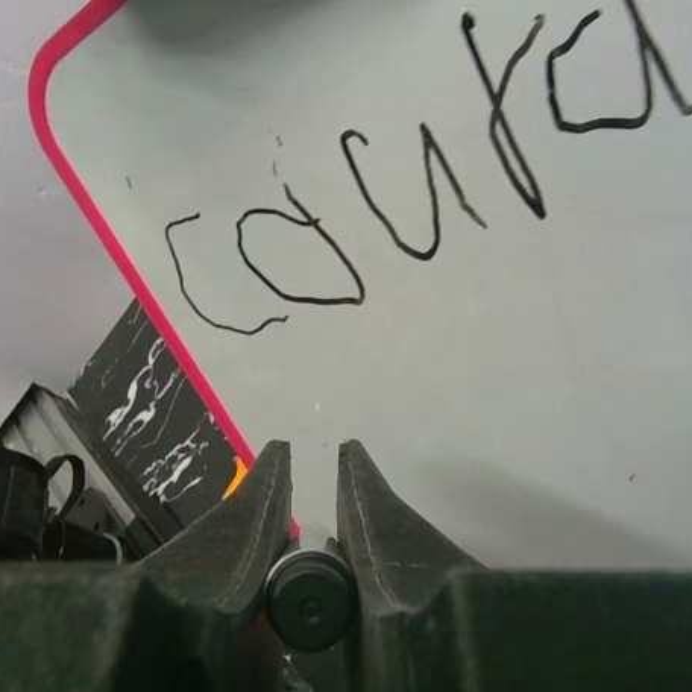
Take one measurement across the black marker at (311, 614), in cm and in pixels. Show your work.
Real size ~ 1.3 cm
Edges: (311, 551), (311, 651)
Apparent size = 651 - 551 = 100 px
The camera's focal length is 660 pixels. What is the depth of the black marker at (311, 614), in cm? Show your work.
Depth = focal length * real size / apparent size = 660 * 1.3 / 100 = 8.6 cm
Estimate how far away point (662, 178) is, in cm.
16.0
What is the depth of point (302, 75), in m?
0.176
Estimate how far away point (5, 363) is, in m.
0.689
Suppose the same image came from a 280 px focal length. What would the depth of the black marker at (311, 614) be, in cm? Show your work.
Depth = focal length * real size / apparent size = 280 * 1.3 / 100 = 3.6 cm
